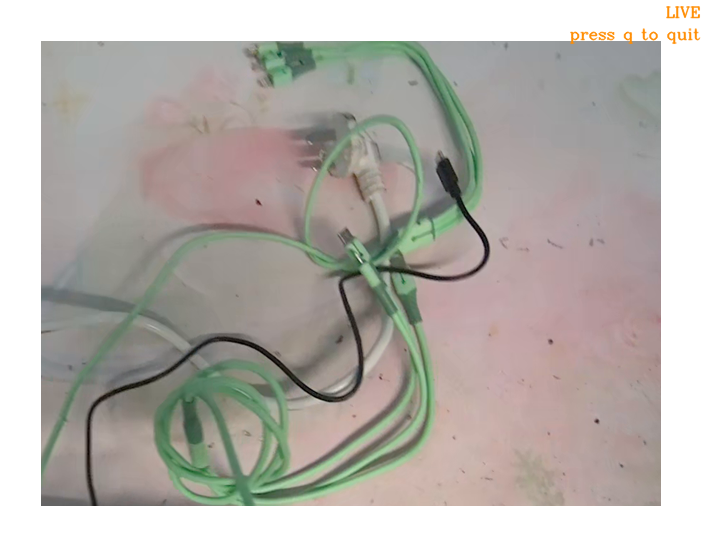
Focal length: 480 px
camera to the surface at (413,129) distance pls 14.3 inches
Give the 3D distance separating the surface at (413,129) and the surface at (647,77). 6.3 inches
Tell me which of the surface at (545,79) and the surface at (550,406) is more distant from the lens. the surface at (545,79)
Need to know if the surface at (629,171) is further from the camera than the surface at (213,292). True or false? true
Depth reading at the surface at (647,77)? 16.4 inches
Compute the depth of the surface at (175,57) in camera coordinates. 13.8 inches
